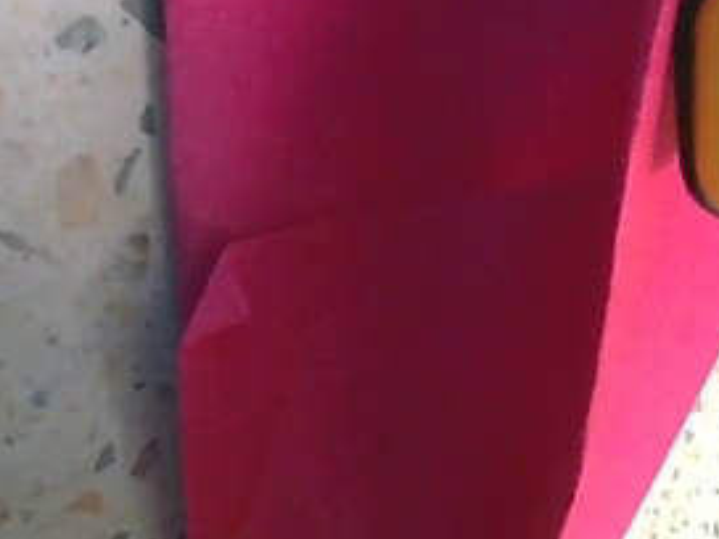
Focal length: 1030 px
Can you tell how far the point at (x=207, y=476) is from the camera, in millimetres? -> 84 millimetres
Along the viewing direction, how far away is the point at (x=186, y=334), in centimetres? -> 8.2 centimetres
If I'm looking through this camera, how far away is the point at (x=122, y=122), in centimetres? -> 8.0 centimetres
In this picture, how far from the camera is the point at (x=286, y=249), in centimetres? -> 8.7 centimetres
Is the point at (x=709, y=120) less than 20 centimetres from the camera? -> yes
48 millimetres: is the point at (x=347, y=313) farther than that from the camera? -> yes
